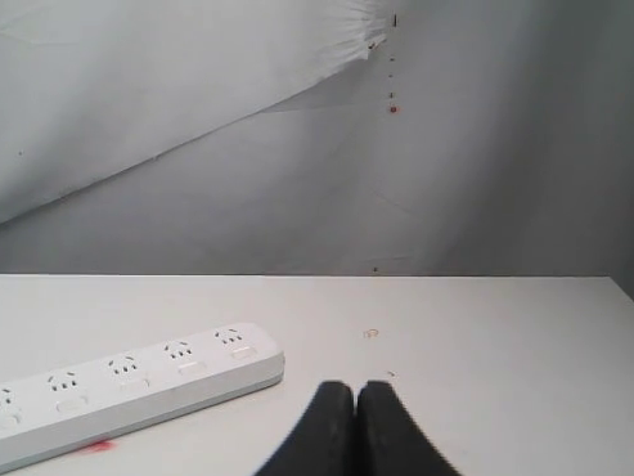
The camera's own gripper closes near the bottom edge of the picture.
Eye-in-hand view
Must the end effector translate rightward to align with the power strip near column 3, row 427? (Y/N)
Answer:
N.
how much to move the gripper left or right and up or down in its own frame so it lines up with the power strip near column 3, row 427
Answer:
21.5 cm to the left, 15.3 cm down.
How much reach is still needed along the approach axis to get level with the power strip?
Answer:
24.7 cm.
